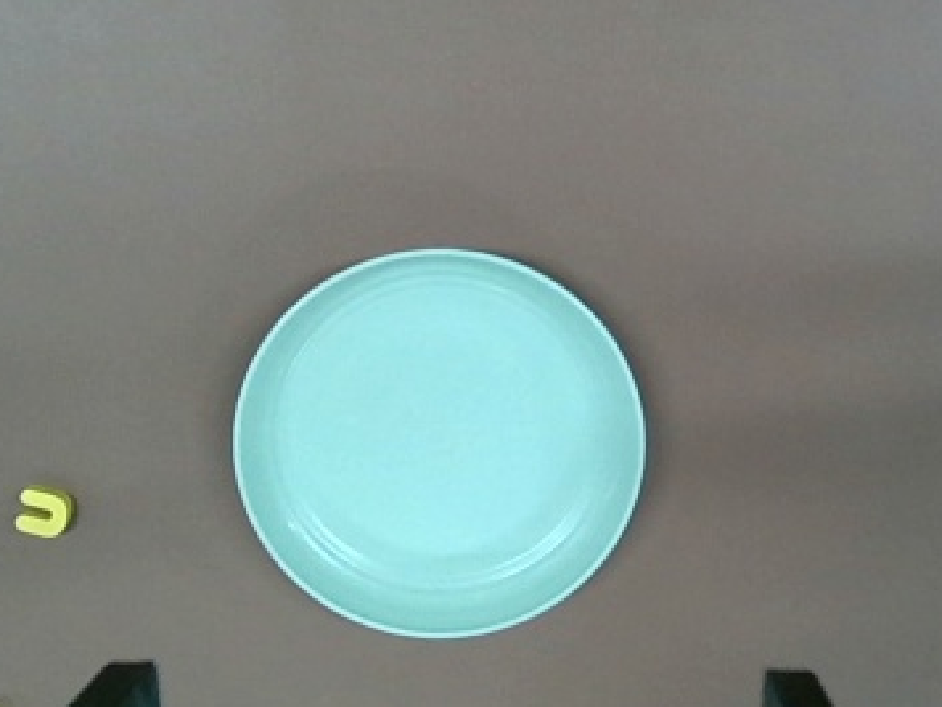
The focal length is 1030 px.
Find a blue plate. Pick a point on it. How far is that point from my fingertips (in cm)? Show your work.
Where the fingertips would meet: at (471, 692), depth: about 16.4 cm
Blue plate: at (440, 422), depth: about 51.6 cm
Forward = object depth - fingertip depth = 51.6 - 16.4 = 35.2 cm
Right of the fingertips: about -3.8 cm
Down from the fingertips: about -0.8 cm
Total distance = sqrt(forward^2 + right^2 + down^2) = sqrt(35.2^2 + (-3.8)^2 + (-0.8)^2) = 35.4 cm
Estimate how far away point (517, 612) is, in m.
0.519
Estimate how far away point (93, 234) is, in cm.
49.4
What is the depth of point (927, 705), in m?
0.563
